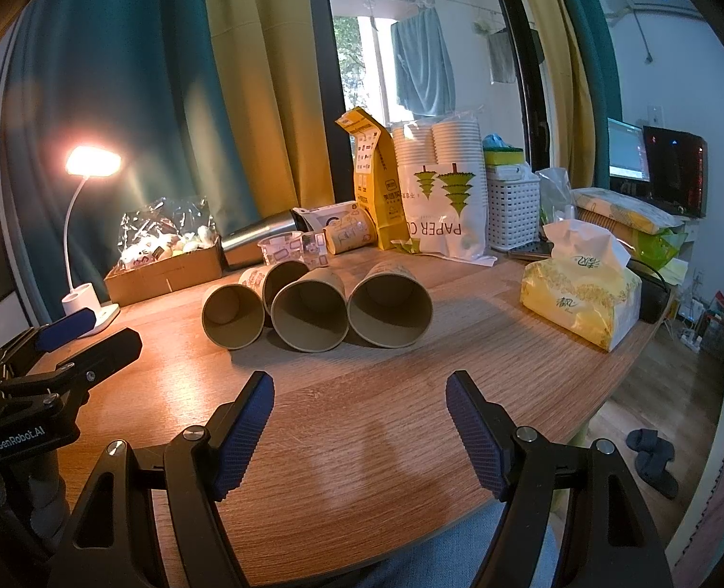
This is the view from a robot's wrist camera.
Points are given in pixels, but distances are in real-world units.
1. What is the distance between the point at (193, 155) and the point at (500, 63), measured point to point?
197.1 cm
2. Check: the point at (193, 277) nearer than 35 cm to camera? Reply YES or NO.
NO
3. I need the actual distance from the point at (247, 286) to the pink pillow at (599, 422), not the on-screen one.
Pink pillow not found
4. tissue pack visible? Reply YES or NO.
YES
